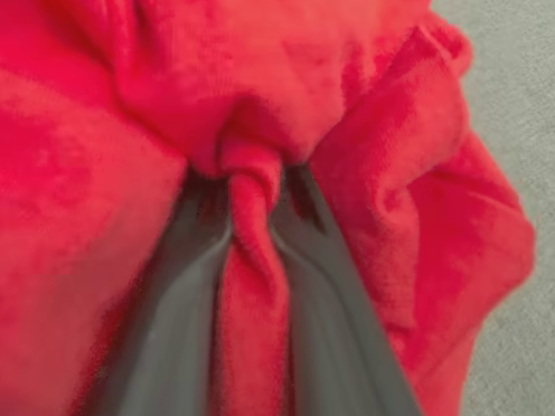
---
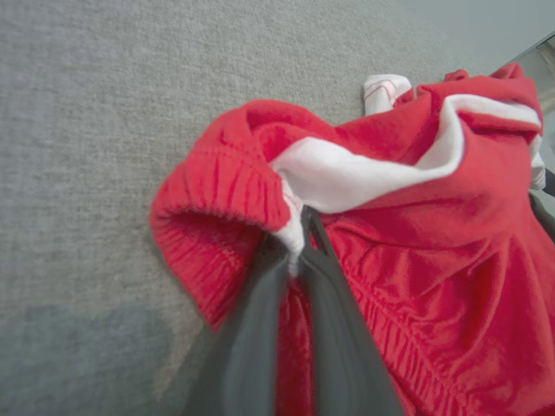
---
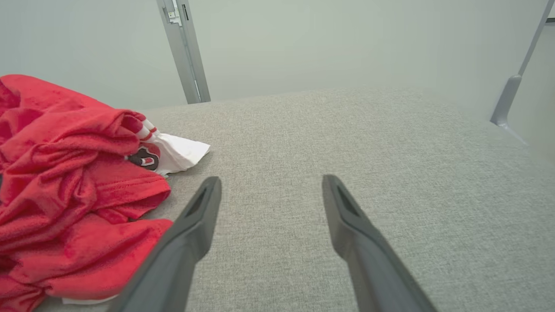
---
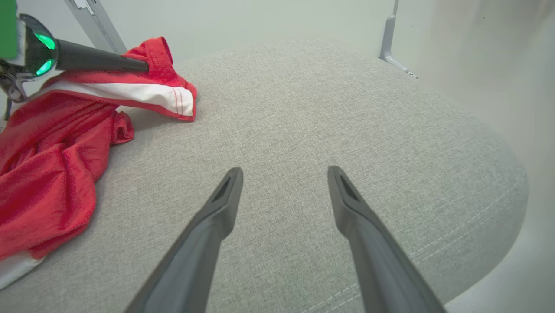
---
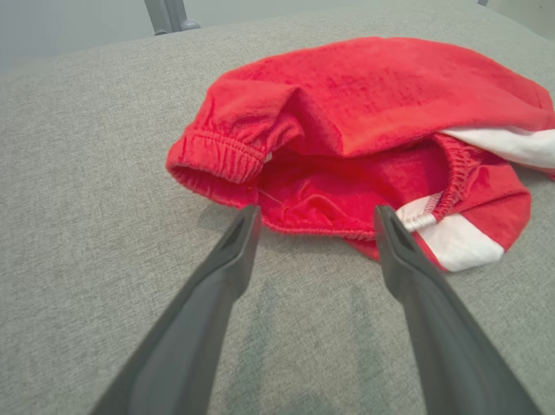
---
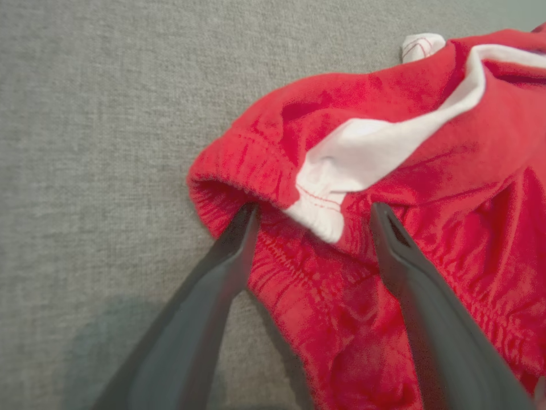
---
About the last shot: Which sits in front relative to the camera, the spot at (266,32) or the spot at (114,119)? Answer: It's the spot at (114,119).
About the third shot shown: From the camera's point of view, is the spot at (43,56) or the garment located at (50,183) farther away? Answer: It's the spot at (43,56).
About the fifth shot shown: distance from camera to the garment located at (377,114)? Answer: Roughly 155 mm.
